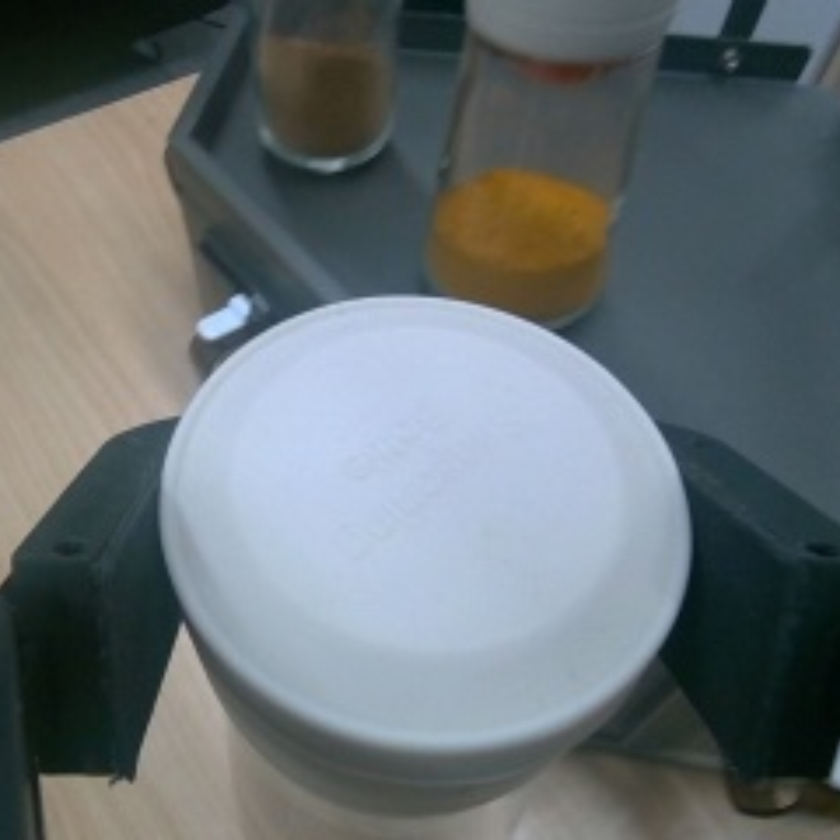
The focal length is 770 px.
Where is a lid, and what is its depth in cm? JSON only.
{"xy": [425, 519], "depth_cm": 8.7}
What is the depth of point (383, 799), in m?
0.08
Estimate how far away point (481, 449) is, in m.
0.09
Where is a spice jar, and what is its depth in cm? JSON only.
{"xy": [558, 54], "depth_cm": 20.6}
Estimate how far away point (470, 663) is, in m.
0.08
